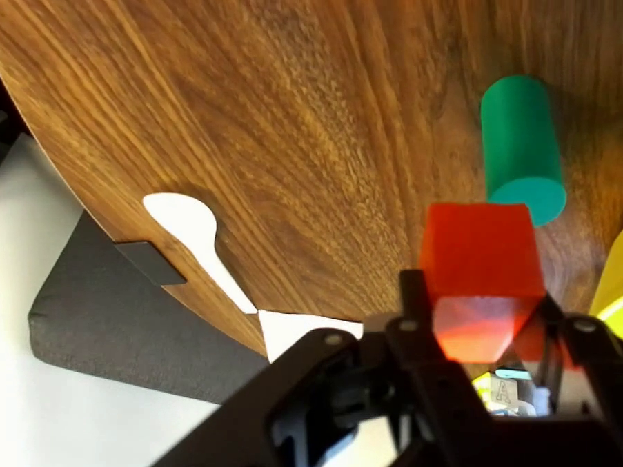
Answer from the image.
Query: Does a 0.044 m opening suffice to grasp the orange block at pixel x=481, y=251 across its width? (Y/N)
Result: Y
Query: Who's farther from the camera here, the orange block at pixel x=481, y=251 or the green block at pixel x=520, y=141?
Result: green block
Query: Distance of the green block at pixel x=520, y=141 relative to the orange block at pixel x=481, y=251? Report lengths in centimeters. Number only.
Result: 6.9
